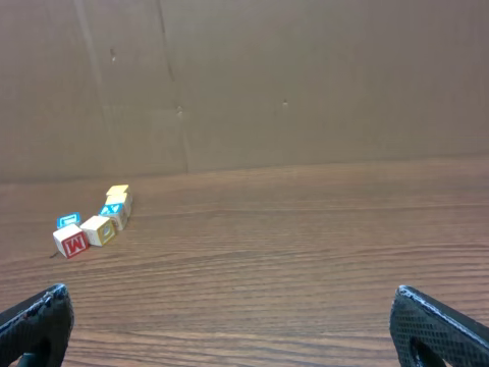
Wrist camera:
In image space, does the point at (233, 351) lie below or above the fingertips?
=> below
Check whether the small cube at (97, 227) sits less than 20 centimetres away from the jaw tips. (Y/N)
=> N
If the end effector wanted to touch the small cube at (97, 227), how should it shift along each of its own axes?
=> left by 18.1 centimetres; down by 17.0 centimetres; forward by 30.7 centimetres
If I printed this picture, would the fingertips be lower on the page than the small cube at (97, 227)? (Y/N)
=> Y
